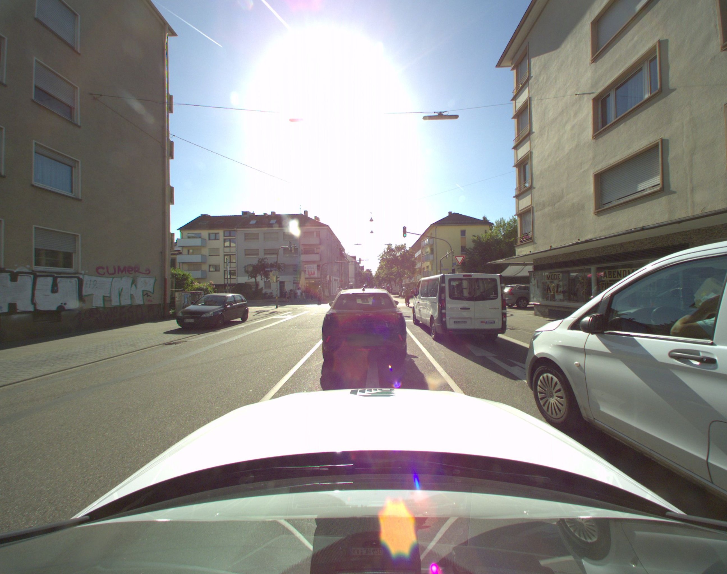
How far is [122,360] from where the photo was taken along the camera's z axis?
6.32m

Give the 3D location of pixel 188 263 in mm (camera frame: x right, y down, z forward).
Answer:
(-31623, -3793, 47729)

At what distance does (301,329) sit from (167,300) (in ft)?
30.1

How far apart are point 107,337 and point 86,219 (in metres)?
4.87

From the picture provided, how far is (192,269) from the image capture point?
157 feet

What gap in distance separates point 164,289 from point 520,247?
1919 cm

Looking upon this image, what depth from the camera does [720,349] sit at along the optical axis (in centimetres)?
196

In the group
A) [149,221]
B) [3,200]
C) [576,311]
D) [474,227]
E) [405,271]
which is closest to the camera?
[576,311]

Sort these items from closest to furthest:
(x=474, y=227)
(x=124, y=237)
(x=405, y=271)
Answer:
(x=124, y=237)
(x=474, y=227)
(x=405, y=271)

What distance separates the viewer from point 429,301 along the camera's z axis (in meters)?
8.48

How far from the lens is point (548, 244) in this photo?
41.5 ft

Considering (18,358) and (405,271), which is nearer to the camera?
(18,358)

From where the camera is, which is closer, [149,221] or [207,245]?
[149,221]

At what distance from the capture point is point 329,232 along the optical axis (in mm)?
50018

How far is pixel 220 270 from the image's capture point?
4756cm

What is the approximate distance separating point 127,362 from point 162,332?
483cm

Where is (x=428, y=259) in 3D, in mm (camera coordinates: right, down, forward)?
(10450, -4470, 47207)

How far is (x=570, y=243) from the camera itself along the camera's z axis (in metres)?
9.60

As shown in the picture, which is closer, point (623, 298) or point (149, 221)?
point (623, 298)

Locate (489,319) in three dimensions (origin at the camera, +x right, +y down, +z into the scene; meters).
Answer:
(3.25, 0.92, 7.31)

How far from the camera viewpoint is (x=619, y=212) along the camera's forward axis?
29.5ft

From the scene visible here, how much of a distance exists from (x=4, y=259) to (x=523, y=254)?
61.5 feet

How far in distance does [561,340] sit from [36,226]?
1448 centimetres
